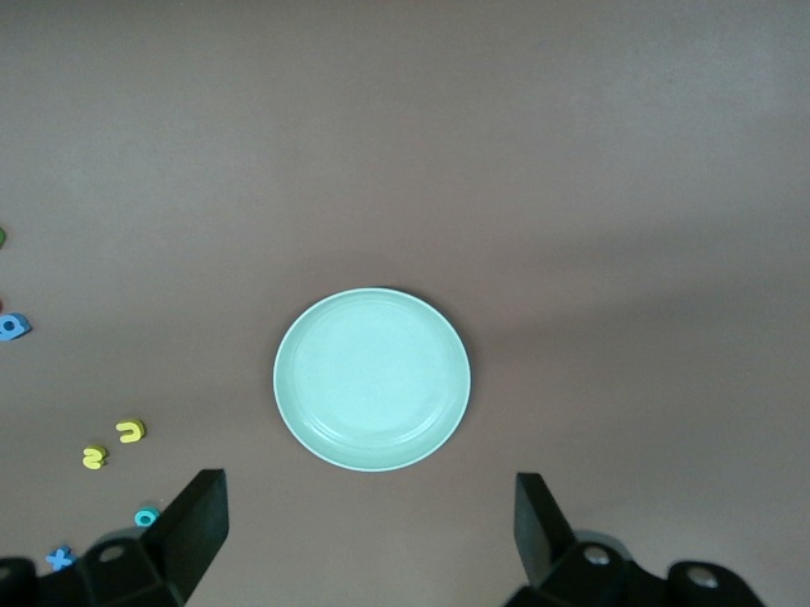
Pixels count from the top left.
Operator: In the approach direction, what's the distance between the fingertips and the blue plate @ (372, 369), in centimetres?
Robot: 34.6
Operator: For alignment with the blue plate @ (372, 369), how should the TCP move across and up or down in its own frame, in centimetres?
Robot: left by 2.3 and down by 4.8
